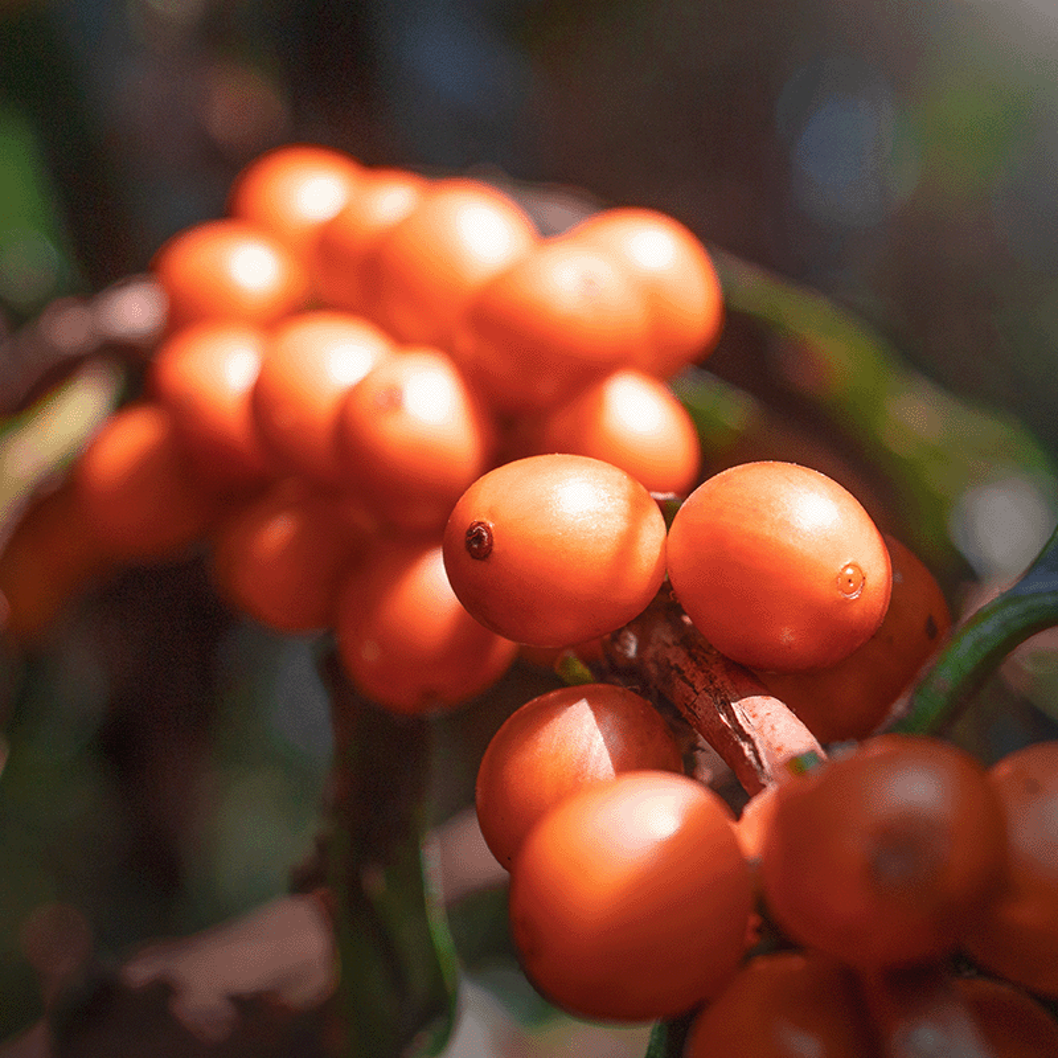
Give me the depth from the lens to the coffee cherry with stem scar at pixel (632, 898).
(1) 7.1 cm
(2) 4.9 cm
1

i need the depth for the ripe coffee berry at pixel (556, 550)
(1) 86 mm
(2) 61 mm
1

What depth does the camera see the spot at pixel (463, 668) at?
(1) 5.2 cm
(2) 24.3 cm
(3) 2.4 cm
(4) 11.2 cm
4

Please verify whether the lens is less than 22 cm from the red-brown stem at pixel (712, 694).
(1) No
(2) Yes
2

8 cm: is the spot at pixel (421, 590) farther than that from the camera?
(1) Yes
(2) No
1

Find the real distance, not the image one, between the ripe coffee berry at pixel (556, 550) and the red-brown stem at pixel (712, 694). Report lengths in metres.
0.014 m

